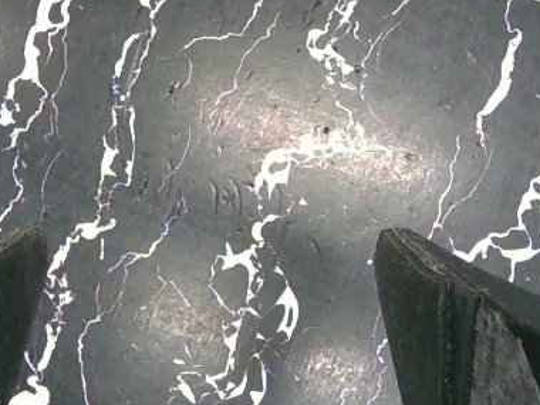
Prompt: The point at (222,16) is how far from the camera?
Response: That's 30.2 centimetres.

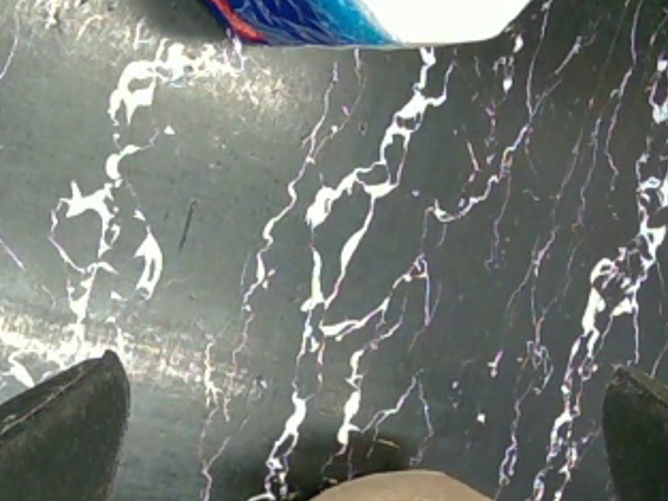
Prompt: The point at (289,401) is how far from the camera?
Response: That's 42.4 centimetres.

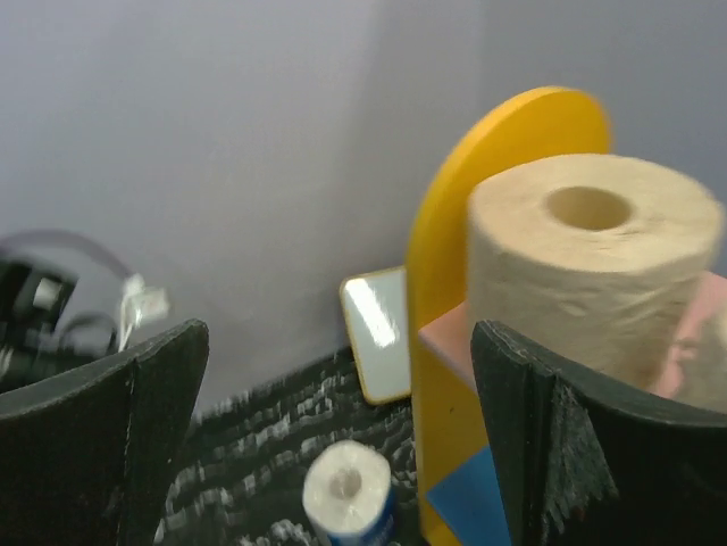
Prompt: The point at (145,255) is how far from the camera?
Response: That's 59.3 centimetres.

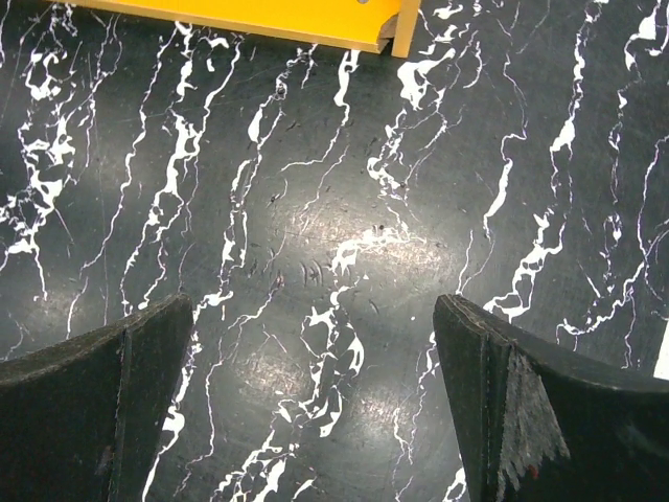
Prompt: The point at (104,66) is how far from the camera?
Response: That's 33.5 centimetres.

